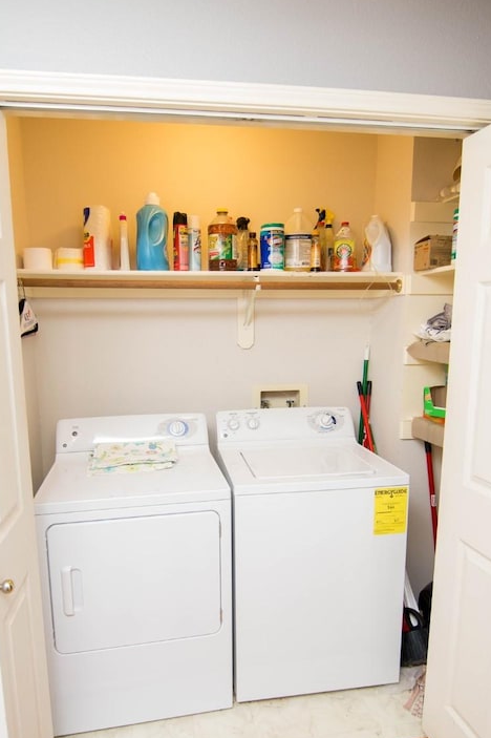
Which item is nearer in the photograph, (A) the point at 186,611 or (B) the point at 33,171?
(A) the point at 186,611

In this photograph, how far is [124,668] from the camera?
1.62 m

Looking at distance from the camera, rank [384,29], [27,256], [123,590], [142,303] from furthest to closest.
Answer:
[142,303], [27,256], [123,590], [384,29]

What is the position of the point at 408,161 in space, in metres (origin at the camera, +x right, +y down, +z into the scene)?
(0.75, -0.95, 2.14)

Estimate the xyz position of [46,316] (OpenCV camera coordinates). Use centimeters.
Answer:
(-98, -25, 216)

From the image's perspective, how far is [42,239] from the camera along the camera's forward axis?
217 centimetres

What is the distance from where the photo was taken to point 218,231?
2.10 m

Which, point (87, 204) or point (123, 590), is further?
point (87, 204)

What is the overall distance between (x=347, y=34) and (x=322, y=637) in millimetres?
2100

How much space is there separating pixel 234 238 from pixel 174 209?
0.40 meters

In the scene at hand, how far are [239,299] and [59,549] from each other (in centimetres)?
143

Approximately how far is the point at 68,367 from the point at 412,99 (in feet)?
5.93

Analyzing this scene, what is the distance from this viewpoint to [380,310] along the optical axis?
2401 millimetres

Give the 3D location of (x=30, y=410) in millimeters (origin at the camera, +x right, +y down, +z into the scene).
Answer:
(-1013, 202, 2046)

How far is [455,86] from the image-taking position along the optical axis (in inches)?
54.7

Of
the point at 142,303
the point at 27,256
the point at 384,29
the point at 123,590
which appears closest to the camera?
the point at 384,29

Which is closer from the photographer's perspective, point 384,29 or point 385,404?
point 384,29

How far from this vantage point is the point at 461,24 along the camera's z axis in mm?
1376

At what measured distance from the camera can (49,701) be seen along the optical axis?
143cm

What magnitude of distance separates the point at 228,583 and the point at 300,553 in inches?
12.0

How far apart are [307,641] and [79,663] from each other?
0.90m

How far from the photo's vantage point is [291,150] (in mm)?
2388

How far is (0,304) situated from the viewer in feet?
3.74
